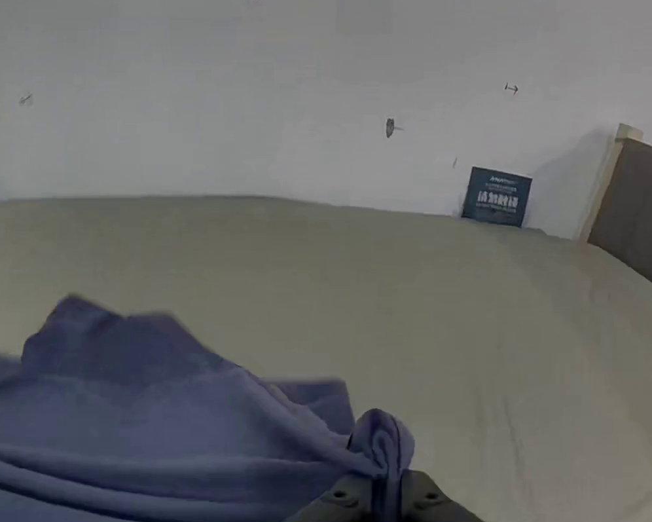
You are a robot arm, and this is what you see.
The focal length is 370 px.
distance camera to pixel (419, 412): 320 millimeters.
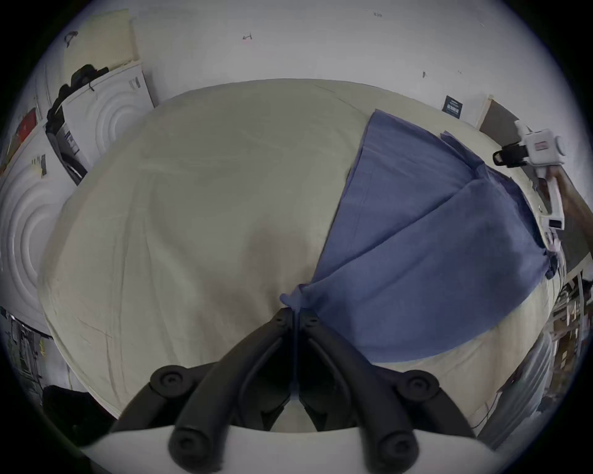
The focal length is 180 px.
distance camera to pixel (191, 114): 326 millimeters.
